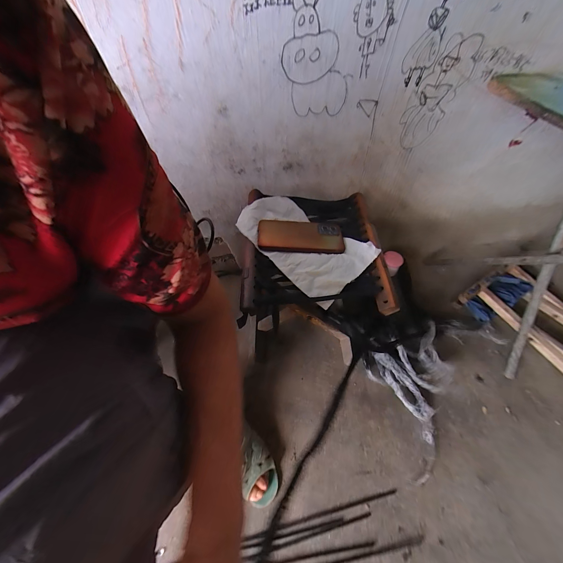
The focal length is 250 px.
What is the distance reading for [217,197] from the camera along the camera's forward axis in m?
0.60

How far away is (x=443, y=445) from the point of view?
1.759ft

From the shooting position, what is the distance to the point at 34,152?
11.1cm

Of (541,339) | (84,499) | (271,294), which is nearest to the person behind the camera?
(84,499)

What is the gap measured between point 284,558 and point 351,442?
0.22 meters

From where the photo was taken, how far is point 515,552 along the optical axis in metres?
0.45

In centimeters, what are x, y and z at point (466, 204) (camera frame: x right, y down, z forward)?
(59.6, -24.6, 80.7)

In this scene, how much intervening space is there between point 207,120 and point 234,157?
0.281 ft

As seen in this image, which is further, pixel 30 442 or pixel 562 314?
pixel 562 314

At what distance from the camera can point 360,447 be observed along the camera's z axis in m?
0.53

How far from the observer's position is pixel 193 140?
0.49 metres

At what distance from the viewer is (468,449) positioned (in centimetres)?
53.2

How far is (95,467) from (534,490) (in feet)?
2.49

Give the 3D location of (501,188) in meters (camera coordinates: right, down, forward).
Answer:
(0.709, -0.300, 0.807)

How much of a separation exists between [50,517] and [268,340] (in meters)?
0.52

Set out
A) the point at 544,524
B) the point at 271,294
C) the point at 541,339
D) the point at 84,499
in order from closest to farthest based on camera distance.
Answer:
the point at 84,499
the point at 271,294
the point at 544,524
the point at 541,339

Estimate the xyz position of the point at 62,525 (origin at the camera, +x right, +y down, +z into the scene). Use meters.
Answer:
(-0.111, 0.124, 0.127)

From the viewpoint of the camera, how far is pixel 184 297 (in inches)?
9.38

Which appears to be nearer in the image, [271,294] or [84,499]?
[84,499]

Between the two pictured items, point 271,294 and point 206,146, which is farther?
point 206,146

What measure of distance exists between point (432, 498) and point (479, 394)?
0.856 feet

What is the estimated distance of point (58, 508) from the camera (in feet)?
0.42

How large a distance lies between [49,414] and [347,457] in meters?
0.54
